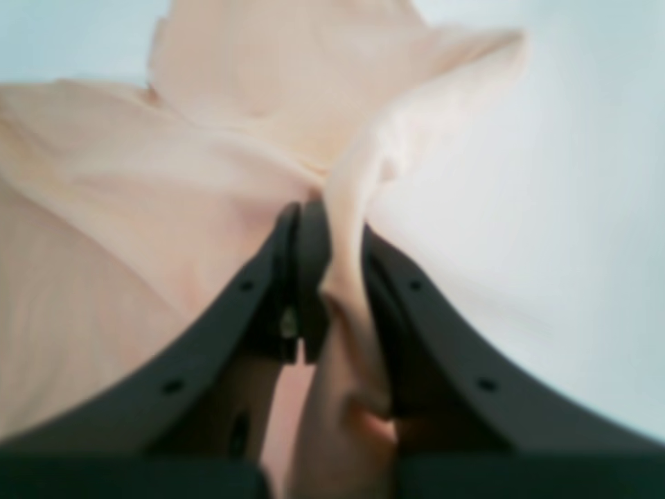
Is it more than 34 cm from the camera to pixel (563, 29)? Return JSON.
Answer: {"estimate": false}
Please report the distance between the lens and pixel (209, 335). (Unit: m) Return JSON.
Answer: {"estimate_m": 0.070}
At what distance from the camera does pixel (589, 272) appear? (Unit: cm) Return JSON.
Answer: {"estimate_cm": 14.0}
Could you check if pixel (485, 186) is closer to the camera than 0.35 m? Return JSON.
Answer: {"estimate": true}
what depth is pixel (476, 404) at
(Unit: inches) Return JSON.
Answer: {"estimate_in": 2.1}
